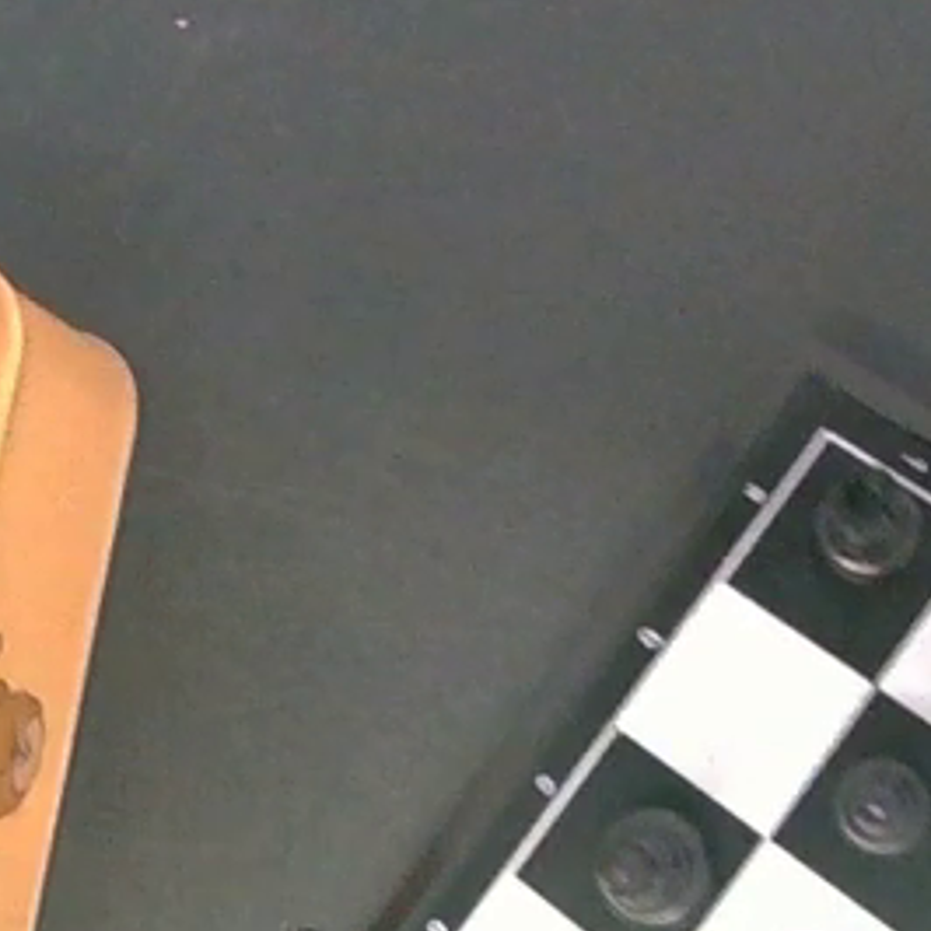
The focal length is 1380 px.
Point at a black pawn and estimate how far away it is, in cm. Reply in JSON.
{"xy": [652, 873], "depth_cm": 22.9}
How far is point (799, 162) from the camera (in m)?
0.27
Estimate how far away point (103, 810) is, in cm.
27.8
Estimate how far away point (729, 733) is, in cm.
23.5
